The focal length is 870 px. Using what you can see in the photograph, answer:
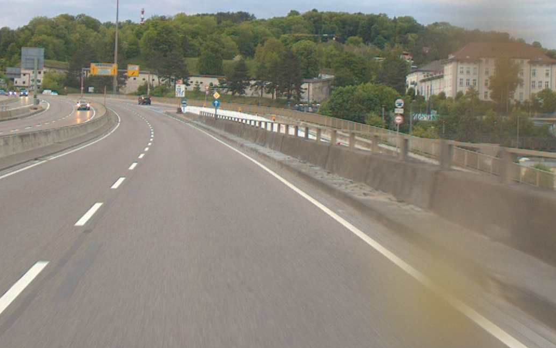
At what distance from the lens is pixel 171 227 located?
39.1 ft

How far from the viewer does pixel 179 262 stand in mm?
9031

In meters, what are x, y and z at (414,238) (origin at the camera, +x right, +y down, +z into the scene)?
(1.66, 0.74, 10.88)

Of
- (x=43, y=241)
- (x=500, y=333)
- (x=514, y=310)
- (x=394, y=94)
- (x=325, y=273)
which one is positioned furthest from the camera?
(x=394, y=94)

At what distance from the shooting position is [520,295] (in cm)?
755

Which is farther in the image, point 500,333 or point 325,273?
point 325,273

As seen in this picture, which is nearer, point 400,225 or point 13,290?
point 13,290

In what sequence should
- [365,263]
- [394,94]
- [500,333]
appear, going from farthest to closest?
[394,94], [365,263], [500,333]

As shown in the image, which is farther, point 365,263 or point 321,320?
point 365,263

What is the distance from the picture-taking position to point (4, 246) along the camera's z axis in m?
9.76

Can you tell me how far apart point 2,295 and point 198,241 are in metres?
3.39

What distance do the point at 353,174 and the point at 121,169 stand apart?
758 centimetres

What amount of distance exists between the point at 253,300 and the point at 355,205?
7509 mm

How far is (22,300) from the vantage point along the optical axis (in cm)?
702

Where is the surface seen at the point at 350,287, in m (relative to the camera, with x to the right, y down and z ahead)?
(0.64, 0.96, 7.96)

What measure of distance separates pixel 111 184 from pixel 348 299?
11894mm

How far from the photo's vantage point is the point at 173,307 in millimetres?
7051

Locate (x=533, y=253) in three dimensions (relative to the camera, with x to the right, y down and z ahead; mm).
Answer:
(2510, 738, 8891)

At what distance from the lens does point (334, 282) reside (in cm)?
817

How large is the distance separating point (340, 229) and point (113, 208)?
4086 mm

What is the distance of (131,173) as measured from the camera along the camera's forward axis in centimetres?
2216

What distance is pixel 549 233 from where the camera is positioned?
864cm

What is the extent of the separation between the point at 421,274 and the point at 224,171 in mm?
15037
